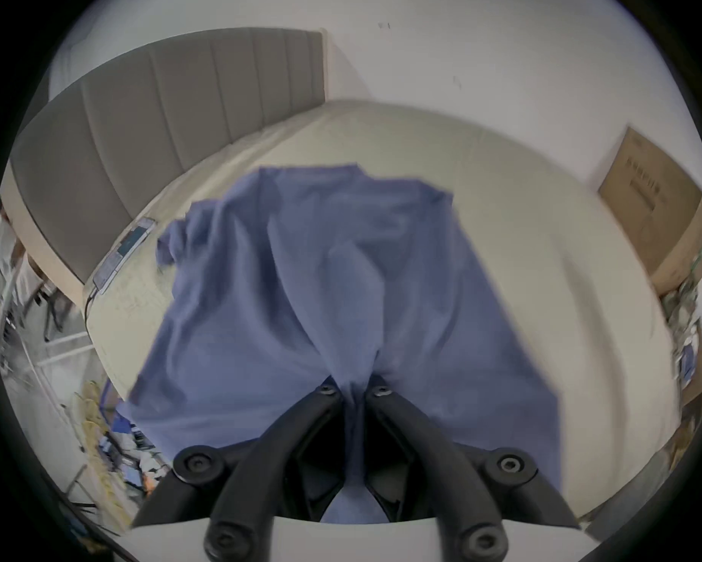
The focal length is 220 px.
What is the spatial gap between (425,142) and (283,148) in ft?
1.112

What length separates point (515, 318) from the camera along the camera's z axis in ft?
0.597

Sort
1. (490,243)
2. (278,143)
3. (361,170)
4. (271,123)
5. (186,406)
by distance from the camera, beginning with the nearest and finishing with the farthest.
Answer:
(186,406) → (490,243) → (361,170) → (278,143) → (271,123)

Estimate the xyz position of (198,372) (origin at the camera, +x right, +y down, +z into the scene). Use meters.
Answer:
(-0.120, 0.071, 0.131)

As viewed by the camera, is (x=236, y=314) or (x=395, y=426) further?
(x=236, y=314)

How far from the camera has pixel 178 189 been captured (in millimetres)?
307

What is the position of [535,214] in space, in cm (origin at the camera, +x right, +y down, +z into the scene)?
(36.0, -13.2, 30.6)

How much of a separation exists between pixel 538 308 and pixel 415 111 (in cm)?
94.8

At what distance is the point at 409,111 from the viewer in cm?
70.7

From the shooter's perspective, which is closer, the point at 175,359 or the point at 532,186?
the point at 175,359

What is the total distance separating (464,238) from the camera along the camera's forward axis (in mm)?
230

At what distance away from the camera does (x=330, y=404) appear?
79mm

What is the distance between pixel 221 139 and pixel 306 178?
404 millimetres

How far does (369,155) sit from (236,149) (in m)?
0.315

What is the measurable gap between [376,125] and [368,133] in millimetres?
104

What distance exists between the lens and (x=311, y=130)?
456 millimetres

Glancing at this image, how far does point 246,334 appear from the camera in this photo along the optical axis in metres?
0.152

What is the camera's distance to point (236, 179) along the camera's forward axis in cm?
30.8

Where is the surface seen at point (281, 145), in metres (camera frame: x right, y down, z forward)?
(-0.151, -0.293, 0.392)

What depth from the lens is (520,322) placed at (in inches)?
7.11

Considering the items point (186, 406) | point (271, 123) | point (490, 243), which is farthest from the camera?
point (271, 123)

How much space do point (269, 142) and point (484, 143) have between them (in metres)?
0.675

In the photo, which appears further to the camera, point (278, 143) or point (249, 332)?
point (278, 143)
